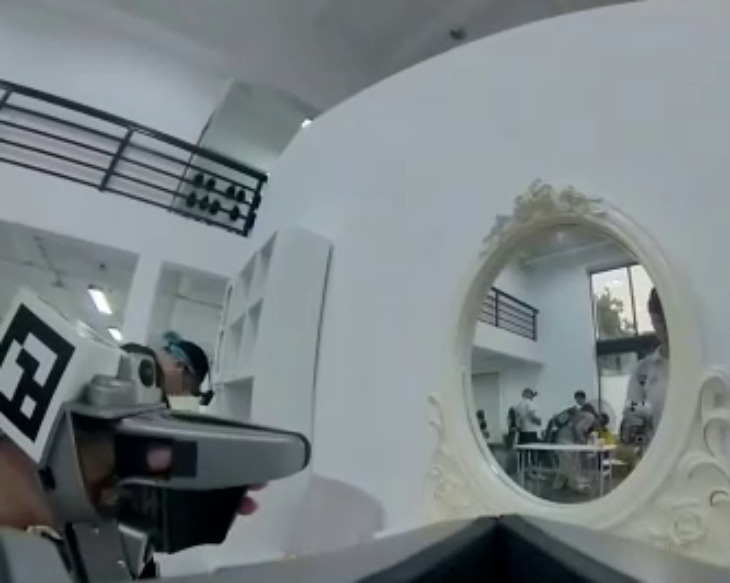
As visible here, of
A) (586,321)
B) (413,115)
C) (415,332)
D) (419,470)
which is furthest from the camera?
(413,115)

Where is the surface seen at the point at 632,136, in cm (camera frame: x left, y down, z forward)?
(-49.8, -34.8, 51.2)

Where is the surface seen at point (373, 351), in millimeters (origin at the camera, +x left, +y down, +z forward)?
(-23, 191, 1080)

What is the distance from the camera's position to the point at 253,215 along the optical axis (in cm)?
412.1

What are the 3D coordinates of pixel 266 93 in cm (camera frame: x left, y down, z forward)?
(134.6, -245.9, 421.8)

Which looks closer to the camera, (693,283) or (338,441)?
(693,283)

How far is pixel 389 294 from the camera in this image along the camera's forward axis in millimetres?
1092

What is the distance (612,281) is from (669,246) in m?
0.121

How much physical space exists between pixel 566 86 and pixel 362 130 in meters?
1.335

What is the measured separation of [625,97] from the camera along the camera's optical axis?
1.807 ft

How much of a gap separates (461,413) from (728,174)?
0.714 meters

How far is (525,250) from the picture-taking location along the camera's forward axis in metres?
0.666

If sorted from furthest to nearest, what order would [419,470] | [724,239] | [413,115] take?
[413,115], [419,470], [724,239]

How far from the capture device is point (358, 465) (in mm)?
1004

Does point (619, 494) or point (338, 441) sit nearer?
point (619, 494)

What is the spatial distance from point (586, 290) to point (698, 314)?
0.217 m

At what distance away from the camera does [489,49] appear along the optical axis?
1.099 metres

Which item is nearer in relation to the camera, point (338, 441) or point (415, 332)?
point (415, 332)

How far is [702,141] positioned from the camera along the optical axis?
38.8 centimetres

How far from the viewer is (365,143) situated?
177.2 cm

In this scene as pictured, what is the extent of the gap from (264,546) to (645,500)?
1.339m

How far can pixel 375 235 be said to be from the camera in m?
1.300

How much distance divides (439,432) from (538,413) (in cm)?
24.3
